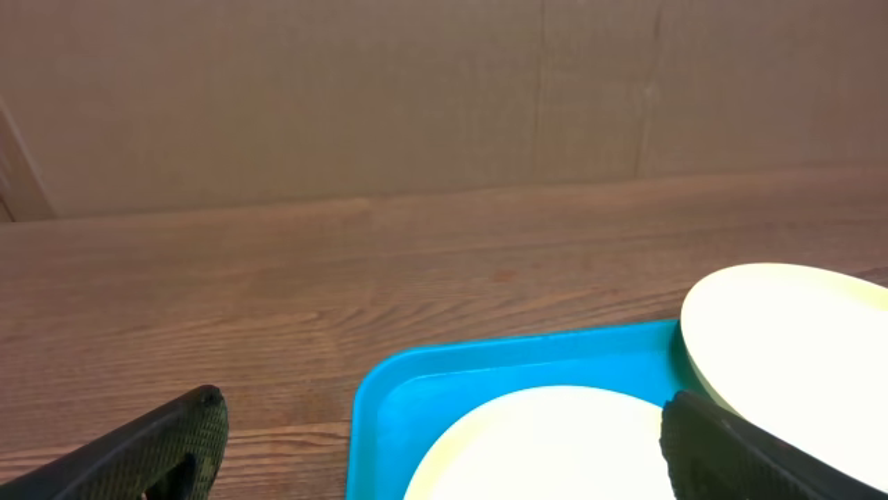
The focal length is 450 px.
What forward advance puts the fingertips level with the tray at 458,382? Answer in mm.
175mm
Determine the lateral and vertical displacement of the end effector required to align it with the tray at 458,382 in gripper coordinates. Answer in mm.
Right: 9mm and down: 152mm
